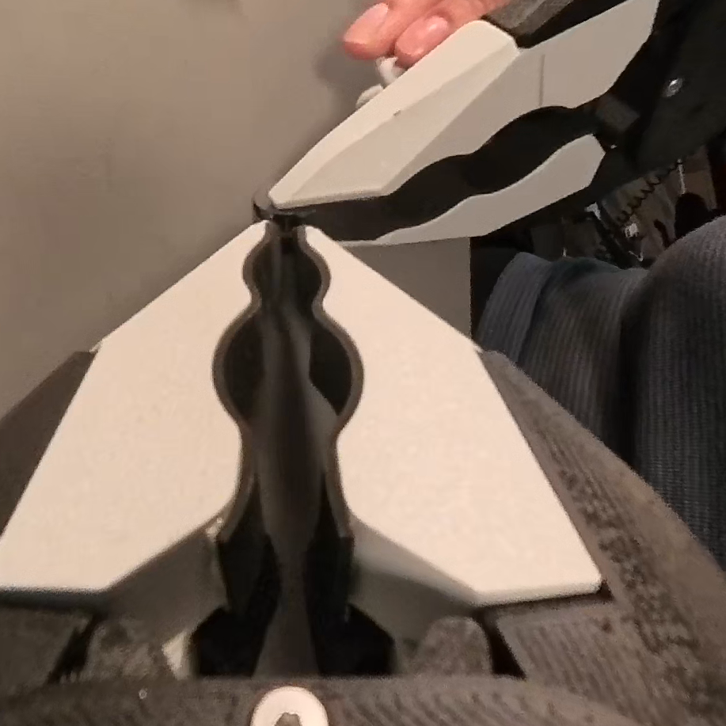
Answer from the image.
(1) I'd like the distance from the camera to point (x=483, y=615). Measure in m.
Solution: Its depth is about 0.068 metres.
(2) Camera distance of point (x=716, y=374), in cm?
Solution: Looks like 25.5 centimetres.
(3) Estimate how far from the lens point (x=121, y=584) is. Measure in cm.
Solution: Close to 6.5 centimetres.
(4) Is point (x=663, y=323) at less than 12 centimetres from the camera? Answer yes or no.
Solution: no
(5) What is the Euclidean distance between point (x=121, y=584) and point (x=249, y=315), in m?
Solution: About 0.048 metres, straight-line.
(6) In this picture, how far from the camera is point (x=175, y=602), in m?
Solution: Around 0.068 metres.
